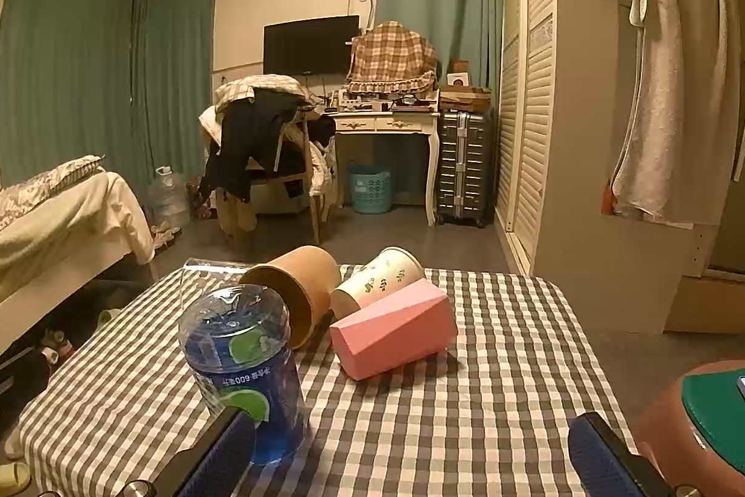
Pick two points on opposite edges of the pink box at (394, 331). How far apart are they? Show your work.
Physical size: about 5.7 cm
Endpoints: (379, 300), (409, 361)
Size in pixels = sqrt((409 - 379)^2 + (361 - 300)^2) = 68 px
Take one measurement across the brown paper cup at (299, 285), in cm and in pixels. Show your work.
Physical size: about 6.9 cm
Endpoints: (277, 257), (322, 316)
Size in pixels = sqrt((322 - 277)^2 + (316 - 257)^2) = 74 px
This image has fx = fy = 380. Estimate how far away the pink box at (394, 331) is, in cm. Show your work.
Distance from the camera = focal length * physical size / size in pixels = 380 * 5.7 / 68 = 31.9 cm
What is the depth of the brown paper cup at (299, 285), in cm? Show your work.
Distance from the camera = focal length * physical size / size in pixels = 380 * 6.9 / 74 = 35.4 cm
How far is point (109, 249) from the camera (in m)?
1.15
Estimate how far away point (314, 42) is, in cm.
217.2
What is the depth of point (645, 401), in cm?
99.1
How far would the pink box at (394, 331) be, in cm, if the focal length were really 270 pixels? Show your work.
Distance from the camera = focal length * physical size / size in pixels = 270 * 5.7 / 68 = 22.6 cm
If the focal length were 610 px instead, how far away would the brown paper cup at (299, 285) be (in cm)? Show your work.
Distance from the camera = focal length * physical size / size in pixels = 610 * 6.9 / 74 = 56.9 cm
